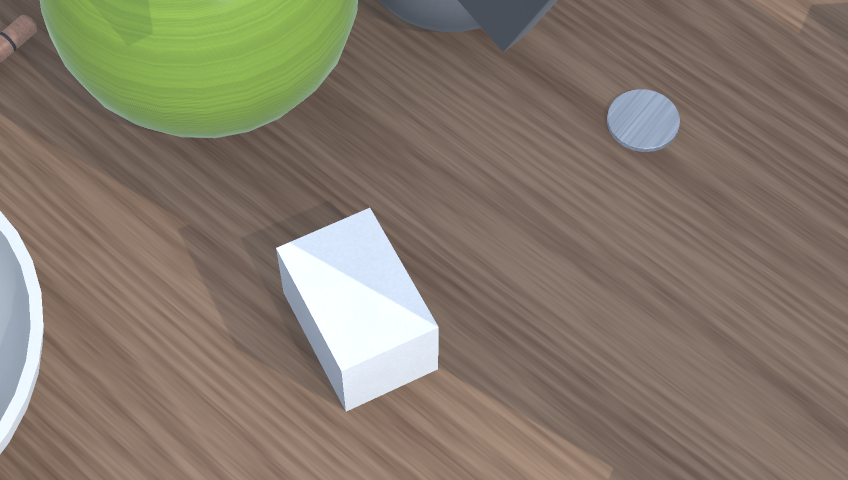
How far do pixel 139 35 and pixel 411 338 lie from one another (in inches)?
3.89

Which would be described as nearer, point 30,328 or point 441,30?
point 30,328

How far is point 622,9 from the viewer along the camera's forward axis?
456mm

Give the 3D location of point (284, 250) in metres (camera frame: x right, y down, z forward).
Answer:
(-0.035, 0.003, 0.388)

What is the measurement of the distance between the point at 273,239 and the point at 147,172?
4.2cm

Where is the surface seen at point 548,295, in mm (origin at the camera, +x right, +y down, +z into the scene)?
(33, 15, 408)

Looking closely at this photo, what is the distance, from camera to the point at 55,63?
446 mm

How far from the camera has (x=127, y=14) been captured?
37.5 centimetres

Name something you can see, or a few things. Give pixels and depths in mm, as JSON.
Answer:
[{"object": "coin", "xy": [643, 120], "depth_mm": 434}]

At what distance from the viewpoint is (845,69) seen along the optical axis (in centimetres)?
44.5

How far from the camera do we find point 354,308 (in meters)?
0.379

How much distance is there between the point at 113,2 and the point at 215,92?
0.108ft

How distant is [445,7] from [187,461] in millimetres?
139

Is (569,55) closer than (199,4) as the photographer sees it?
No

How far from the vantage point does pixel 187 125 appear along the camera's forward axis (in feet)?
1.309

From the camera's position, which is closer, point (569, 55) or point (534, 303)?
point (534, 303)

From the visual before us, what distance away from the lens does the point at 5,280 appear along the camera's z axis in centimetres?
38.7

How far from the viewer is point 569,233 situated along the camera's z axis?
41.8 centimetres
